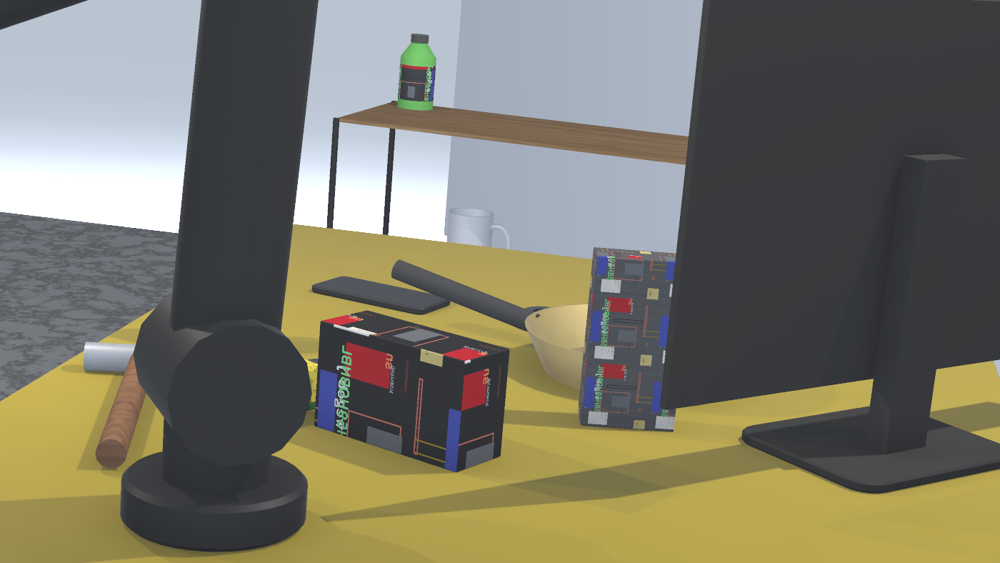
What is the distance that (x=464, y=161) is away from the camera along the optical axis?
22.279 ft

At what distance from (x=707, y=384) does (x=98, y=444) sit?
502mm

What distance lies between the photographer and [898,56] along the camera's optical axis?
59.20 inches

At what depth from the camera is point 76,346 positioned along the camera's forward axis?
16.394ft

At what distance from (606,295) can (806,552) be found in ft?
1.123

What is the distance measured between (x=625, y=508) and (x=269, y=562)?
0.316 m

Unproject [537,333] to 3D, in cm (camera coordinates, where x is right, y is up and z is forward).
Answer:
(3.9, -5.4, 182.2)

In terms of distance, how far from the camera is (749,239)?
144.6cm

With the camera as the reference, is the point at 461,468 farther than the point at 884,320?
No

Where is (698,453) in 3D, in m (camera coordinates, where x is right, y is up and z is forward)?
(0.179, -0.155, 1.568)

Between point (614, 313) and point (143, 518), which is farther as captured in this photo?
point (614, 313)

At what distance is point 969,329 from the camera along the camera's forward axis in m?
1.651

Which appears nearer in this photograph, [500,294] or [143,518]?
[143,518]

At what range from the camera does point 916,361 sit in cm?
157.2

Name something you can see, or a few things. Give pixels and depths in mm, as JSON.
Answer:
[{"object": "phone", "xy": [381, 295], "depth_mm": 2015}, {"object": "box", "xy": [626, 340], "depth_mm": 1601}]

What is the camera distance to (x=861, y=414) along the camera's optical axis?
169.5 centimetres

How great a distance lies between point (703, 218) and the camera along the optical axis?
4.623 ft

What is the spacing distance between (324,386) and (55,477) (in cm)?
26.3
